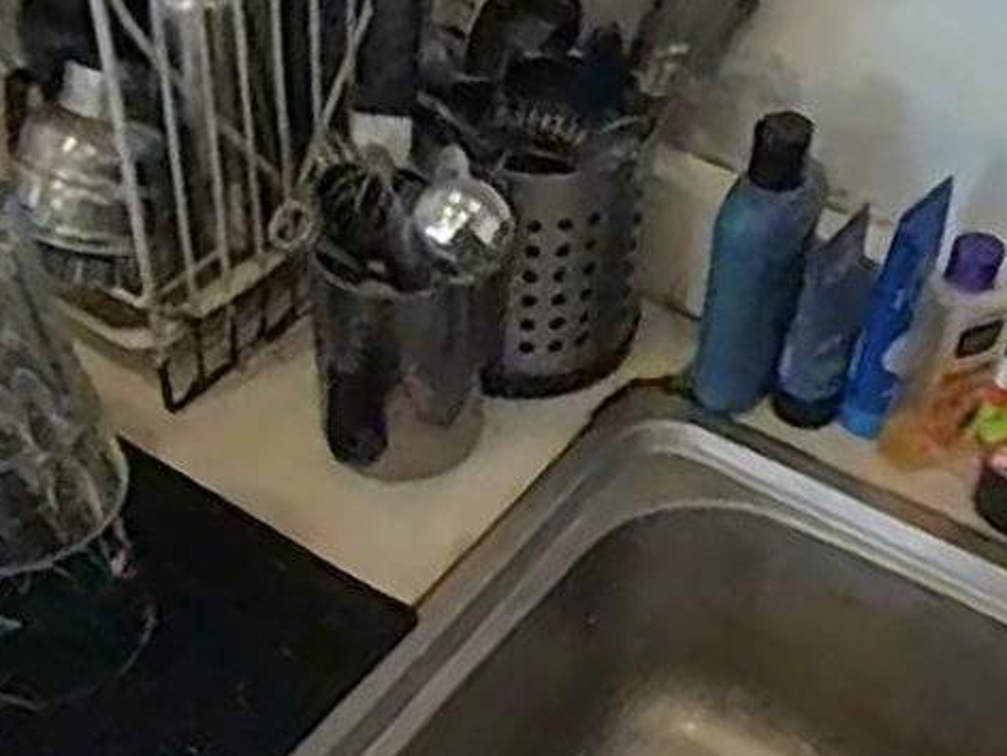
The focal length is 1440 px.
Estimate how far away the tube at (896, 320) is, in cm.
69.2
